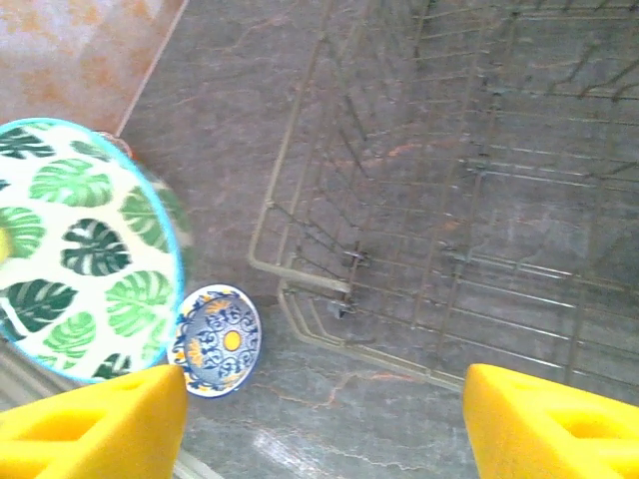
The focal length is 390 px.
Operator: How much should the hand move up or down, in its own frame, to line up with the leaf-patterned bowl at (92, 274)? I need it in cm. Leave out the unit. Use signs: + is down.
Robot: 4.3
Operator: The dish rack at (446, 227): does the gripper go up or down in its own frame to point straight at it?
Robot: down
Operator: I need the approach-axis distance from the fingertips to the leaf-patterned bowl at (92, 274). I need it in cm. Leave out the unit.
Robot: 11.8
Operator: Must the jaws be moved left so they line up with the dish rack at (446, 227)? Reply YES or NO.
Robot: NO
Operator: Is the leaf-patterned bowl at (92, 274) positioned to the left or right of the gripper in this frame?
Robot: left
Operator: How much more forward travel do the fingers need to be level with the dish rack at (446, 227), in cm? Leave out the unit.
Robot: 32.5
